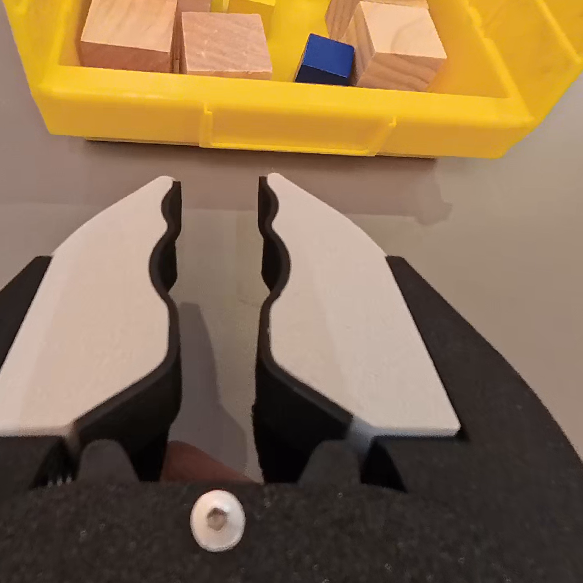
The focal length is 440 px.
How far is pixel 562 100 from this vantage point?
0.944 feet

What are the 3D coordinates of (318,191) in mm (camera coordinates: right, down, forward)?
(11, -52, 215)

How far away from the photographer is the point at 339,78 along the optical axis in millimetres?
213

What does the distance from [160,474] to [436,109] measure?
0.569ft

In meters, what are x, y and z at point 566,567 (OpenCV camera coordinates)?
(0.029, 0.029, 0.061)

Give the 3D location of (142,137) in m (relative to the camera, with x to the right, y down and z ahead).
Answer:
(-0.064, -0.067, 0.172)

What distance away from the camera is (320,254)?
0.316 feet

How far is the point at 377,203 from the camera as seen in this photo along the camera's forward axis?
0.222 metres

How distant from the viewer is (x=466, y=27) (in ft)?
0.707

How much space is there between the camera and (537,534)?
62mm

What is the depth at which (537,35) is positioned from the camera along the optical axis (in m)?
0.187

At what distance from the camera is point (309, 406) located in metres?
0.072

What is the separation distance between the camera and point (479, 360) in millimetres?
80
